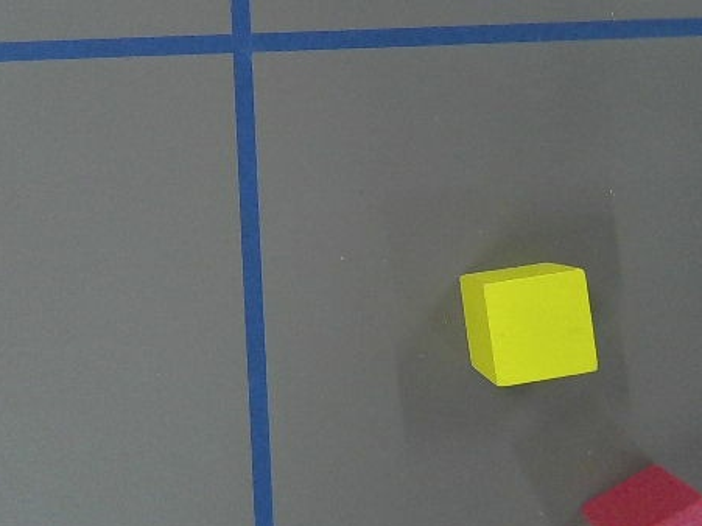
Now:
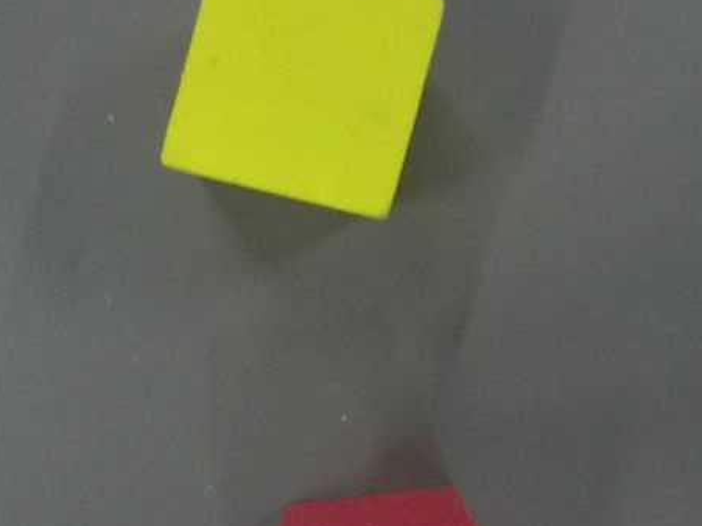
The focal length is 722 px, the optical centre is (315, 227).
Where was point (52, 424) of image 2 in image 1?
[452, 513]
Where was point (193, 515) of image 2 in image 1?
out of view
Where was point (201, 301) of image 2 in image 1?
[499, 424]
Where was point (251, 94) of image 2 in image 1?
[523, 342]
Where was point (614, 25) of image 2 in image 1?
[638, 214]
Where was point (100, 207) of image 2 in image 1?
[433, 400]
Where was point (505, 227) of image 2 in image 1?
[627, 330]
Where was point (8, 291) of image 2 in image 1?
[406, 458]
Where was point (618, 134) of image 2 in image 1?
[661, 263]
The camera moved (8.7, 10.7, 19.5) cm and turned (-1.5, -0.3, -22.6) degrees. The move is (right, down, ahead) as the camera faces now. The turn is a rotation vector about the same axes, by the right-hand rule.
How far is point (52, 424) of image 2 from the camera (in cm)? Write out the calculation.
Same point in image 1: (452, 513)
Lens distortion: small
Corrected for the turn = (452, 513) rotated by (1.5, 0.3, 22.6) degrees = (339, 523)
Parallax in x = 339 - 52 = 287 px
Pixels from centre = 339 - 315 = 24 px
Depth = (focal length · move right - pixels from centre · move ahead) / parallax = (722 · 8.7 - 24 · 19.5) / 287 = (6281.4 - 468) / 287 = 5813.4 / 287 = 20.3 cm
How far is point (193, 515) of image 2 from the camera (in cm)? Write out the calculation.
Same point in image 1: out of view, so can't triangulate
Estimated depth ≈ 20.5 cm
